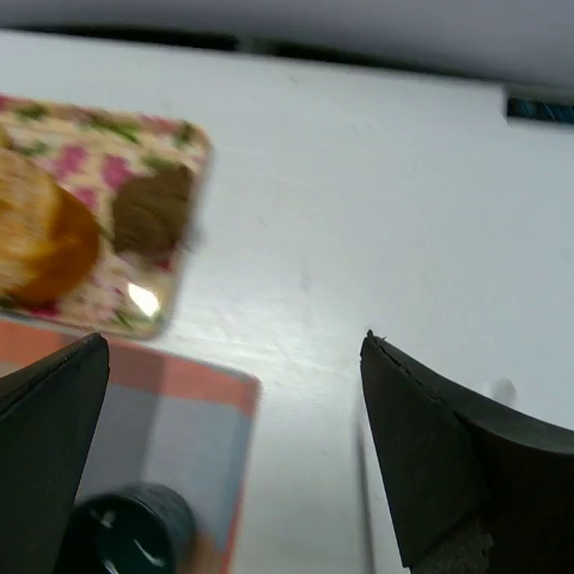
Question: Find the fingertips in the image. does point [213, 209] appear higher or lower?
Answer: Higher.

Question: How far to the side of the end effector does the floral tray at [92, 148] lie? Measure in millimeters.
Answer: 158 mm left.

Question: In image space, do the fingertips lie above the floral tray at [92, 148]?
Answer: No.

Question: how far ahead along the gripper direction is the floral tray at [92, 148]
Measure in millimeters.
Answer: Approx. 327 mm.

